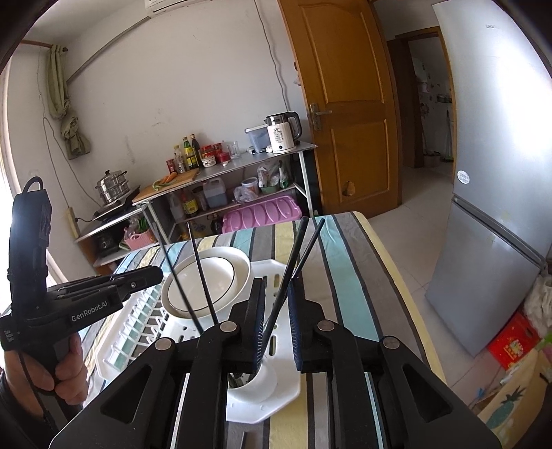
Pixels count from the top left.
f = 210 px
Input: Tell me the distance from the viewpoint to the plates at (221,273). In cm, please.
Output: 33.9
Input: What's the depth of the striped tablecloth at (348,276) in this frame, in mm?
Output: 351
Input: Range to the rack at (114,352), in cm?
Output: 27.0
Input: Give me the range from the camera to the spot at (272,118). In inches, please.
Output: 44.0
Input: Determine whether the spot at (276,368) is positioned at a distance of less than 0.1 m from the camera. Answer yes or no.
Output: no
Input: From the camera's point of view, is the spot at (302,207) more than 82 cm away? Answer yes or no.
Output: yes
